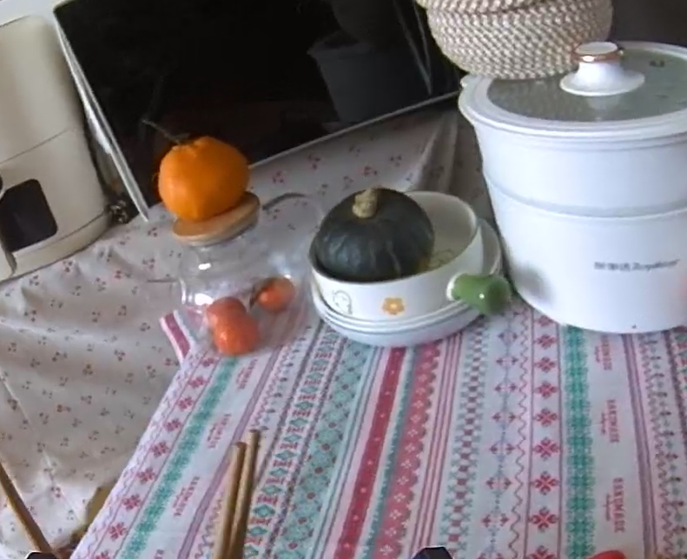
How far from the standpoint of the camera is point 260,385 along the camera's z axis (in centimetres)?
55.9

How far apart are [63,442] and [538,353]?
618mm

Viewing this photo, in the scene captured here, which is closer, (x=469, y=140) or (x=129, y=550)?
(x=129, y=550)

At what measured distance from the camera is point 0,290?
701 mm

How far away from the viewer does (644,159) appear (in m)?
0.392

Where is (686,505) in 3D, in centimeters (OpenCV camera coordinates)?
(22.4, 13.0, 34.6)

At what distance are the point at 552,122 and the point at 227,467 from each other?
35.4 cm

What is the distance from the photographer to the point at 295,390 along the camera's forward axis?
54.0cm

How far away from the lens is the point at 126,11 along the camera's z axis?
57.4 cm

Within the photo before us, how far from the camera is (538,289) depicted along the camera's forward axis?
20.30 inches

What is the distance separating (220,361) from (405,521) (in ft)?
0.904

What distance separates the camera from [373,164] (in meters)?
0.764

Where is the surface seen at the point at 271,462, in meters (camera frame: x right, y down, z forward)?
(-0.054, 0.140, 0.475)

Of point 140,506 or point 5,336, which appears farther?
point 5,336

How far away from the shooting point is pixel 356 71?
685 millimetres

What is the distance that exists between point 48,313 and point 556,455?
0.600m

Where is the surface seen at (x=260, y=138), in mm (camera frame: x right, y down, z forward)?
(-85, -154, 681)

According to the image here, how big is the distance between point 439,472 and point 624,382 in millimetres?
160

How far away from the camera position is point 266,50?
64.1 cm

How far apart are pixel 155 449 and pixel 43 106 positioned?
0.428 meters

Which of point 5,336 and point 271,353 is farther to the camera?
point 5,336

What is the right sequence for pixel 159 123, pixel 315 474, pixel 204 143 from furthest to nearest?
pixel 159 123 > pixel 204 143 > pixel 315 474

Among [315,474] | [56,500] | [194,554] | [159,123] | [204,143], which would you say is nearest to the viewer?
[194,554]
